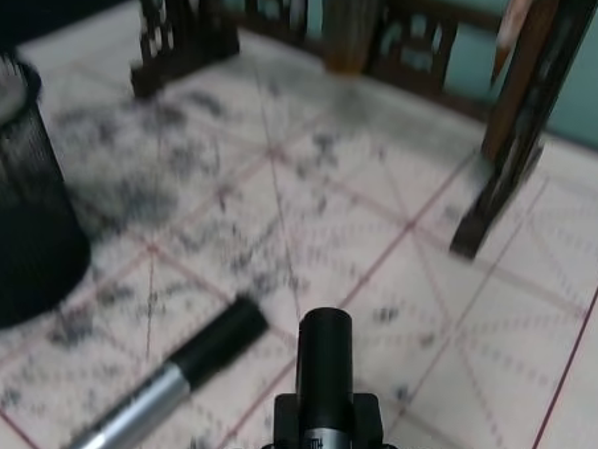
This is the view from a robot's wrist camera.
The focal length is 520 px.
From the lens, the spot at pixel (111, 435) is about 0.189 metres away.
The camera sees the spot at pixel (60, 306) at a depth of 0.247 metres.
Between the spot at pixel (106, 58) and the spot at pixel (111, 435), the distance is 0.327 metres.
From the lens, the spot at pixel (508, 13) is about 0.235 metres away.
The range from the camera to the spot at pixel (574, 437) is 0.208 metres.
For the spot at pixel (106, 58) versus the spot at pixel (185, 292), closer to the camera is the spot at pixel (185, 292).
From the spot at pixel (574, 437) to the spot at pixel (185, 292) it is 0.183 metres.
The spot at pixel (238, 335) has a depth from the camera of 0.224 metres.
